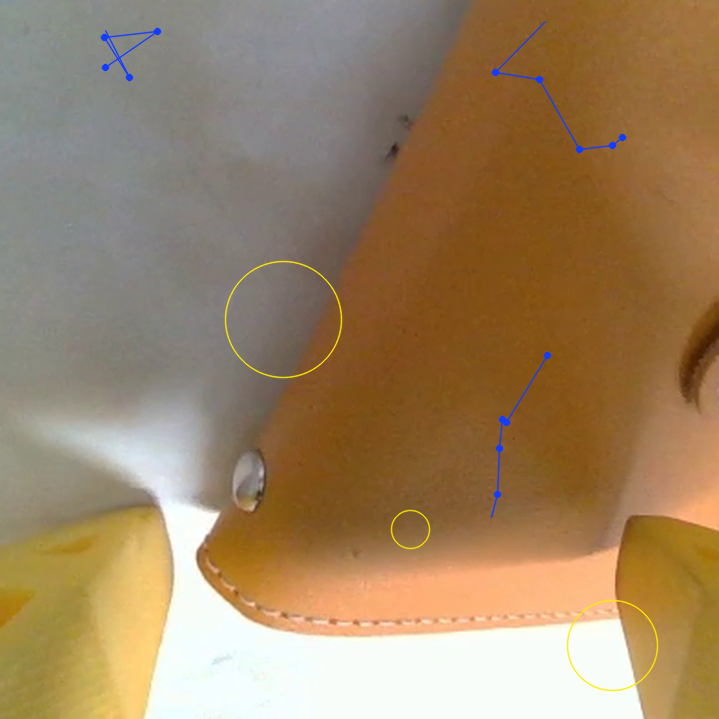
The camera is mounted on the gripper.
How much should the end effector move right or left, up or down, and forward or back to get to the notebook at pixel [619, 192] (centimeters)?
Right 2.2 centimetres, up 4.9 centimetres, back 0.1 centimetres
